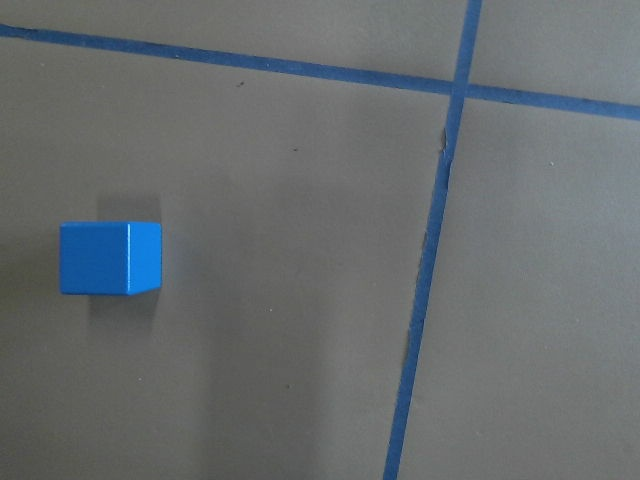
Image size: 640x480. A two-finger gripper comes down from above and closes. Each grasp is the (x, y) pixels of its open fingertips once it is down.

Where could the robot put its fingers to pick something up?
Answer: [[117, 300], [133, 211]]

